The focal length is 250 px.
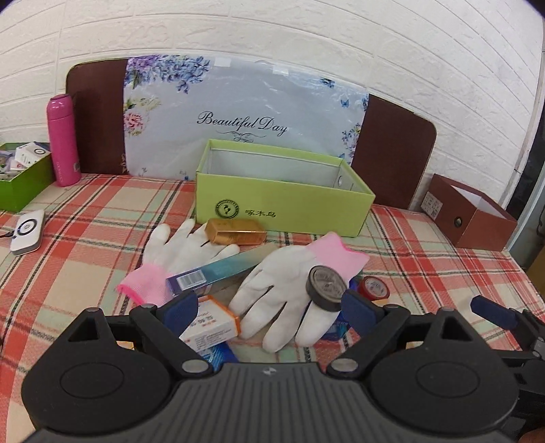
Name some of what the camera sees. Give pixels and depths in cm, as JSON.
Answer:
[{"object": "gold box", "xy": [235, 231], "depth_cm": 34.0}, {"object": "light green open box", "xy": [283, 204], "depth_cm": 37.5}, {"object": "pink bottle", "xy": [63, 140], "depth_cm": 36.1}, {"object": "long teal box", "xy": [218, 271], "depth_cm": 26.8}]

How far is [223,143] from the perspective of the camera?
0.462 meters

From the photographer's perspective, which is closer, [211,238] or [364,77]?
[211,238]

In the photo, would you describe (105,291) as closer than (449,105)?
Yes

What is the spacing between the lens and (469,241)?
47.4 cm

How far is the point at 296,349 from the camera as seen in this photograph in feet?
0.816

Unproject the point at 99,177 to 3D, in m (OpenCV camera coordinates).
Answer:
(-0.366, -0.115, 0.452)

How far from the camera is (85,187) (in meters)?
0.409

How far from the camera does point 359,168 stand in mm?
528

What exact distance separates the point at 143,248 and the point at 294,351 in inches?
9.37

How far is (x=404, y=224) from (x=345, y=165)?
0.622 feet

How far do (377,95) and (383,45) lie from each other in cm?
12.0

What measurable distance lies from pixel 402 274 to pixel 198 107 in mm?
475

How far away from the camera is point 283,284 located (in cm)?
26.7

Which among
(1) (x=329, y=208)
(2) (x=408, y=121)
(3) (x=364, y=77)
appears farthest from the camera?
(2) (x=408, y=121)

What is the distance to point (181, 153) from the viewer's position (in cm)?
47.7

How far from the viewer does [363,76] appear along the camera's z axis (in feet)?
1.405

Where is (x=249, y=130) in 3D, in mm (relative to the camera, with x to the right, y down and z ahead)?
(-38, -194, 463)
